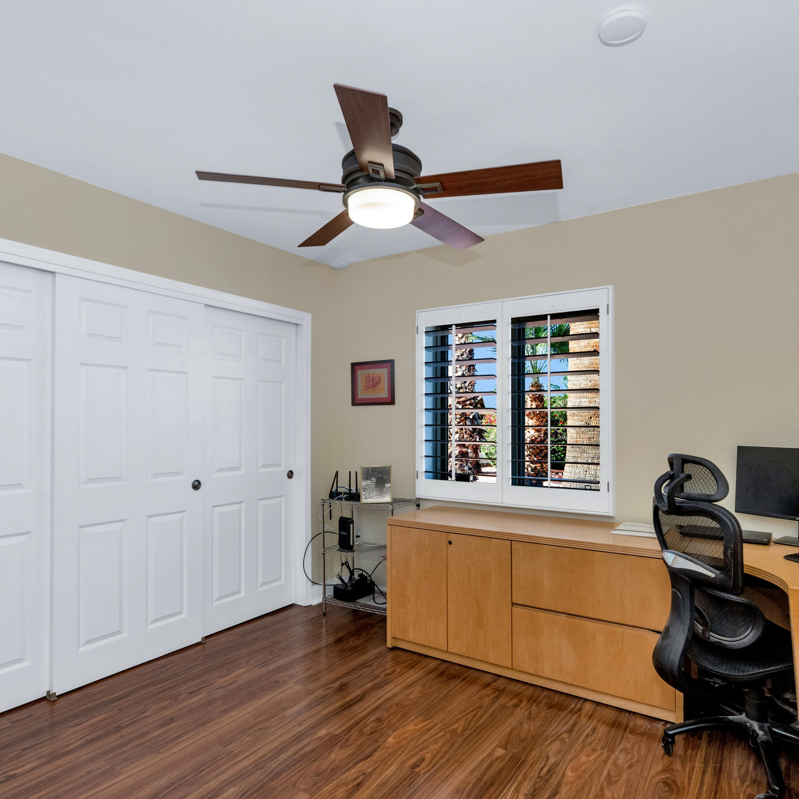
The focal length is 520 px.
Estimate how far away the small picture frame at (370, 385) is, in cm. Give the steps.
Endpoints: (372, 360), (372, 405)
Physical size ~ 31.3 cm
Apparent size = 405 - 360 = 45 px
Depth = focal length * physical size / apparent size = 520 * 31.3 / 45 = 361.7 cm
